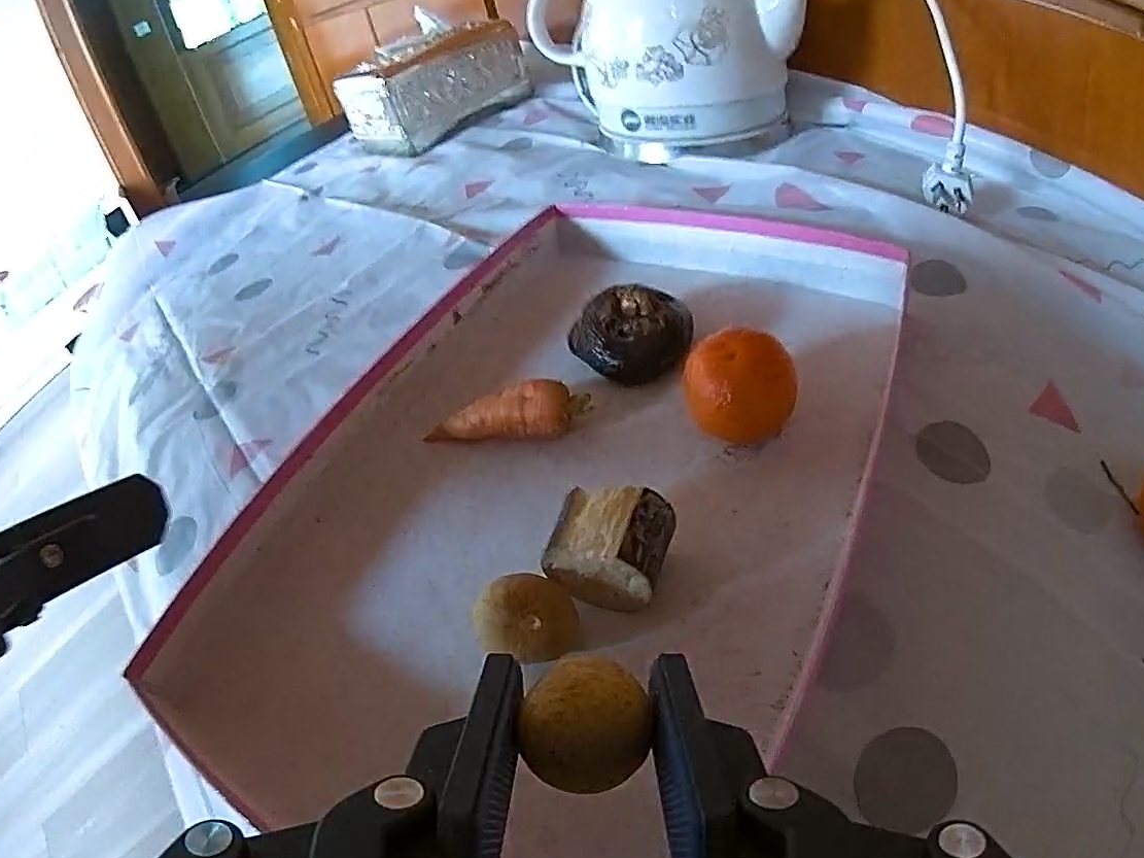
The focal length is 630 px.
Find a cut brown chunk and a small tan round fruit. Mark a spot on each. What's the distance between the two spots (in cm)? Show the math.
Cut brown chunk: at (611, 545), depth ≈ 16.5 cm
Small tan round fruit: at (526, 617), depth ≈ 16.5 cm
Difference across the image ≈ 2.9 cm
Depth difference = 16.5 − 16.5 = 0.0 cm
Total distance = √(difference across the image² + depth difference²) = √(2.9² + 0.0²) = 2.9 cm
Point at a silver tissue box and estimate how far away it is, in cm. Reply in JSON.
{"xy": [434, 84], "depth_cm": 49.9}
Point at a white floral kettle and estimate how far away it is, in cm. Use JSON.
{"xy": [681, 54], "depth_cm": 33.4}
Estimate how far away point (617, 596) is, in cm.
17.6
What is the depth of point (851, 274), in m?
0.254
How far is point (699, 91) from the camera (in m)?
0.353
